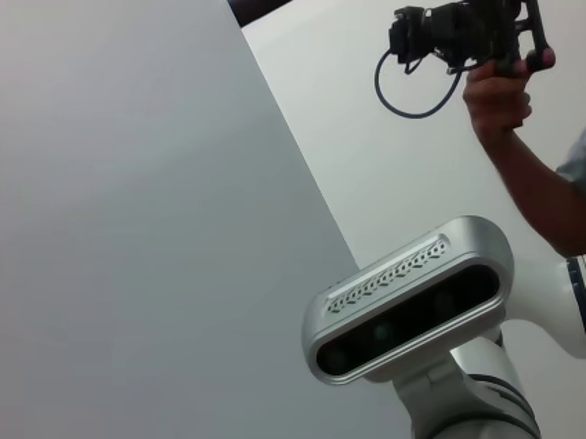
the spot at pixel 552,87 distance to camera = 271.3 centimetres
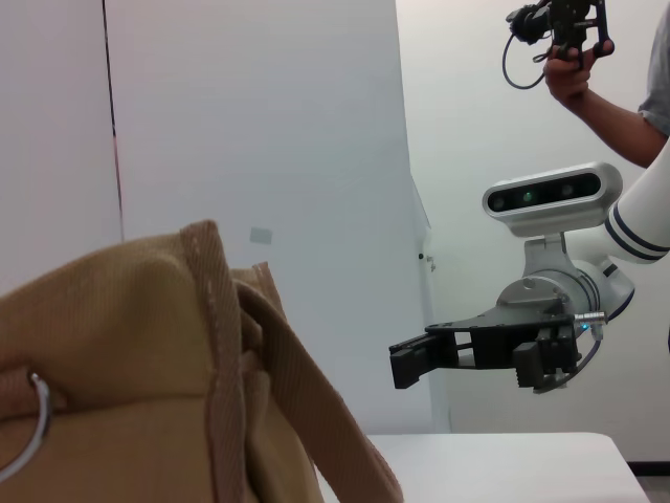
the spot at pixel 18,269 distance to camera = 74.7 centimetres
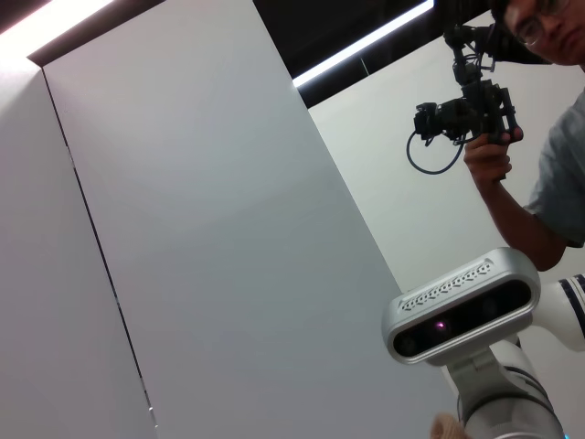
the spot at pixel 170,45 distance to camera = 102.6 centimetres
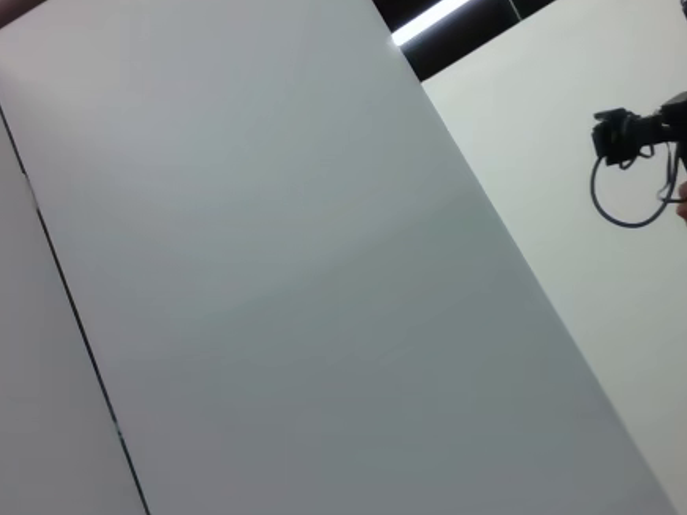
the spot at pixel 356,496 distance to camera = 84.1 centimetres
